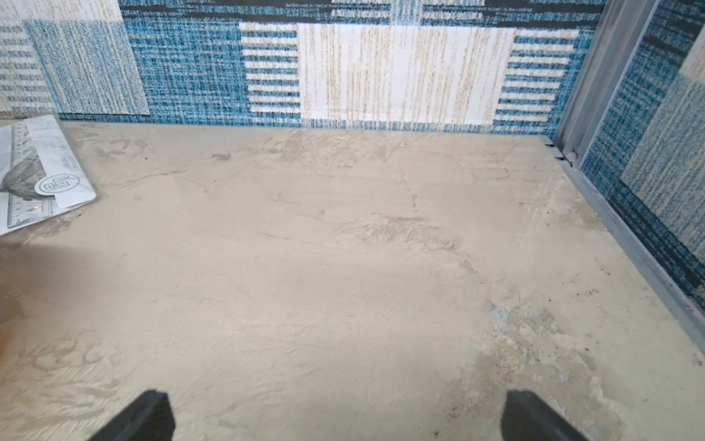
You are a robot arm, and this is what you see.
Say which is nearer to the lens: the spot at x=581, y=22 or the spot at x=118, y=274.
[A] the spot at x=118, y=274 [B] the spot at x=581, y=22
A

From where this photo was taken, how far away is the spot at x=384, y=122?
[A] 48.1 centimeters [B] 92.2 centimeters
A

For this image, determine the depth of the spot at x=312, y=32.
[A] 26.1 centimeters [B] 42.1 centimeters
B

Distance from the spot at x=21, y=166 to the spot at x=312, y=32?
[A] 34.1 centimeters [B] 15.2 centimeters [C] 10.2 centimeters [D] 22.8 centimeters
A

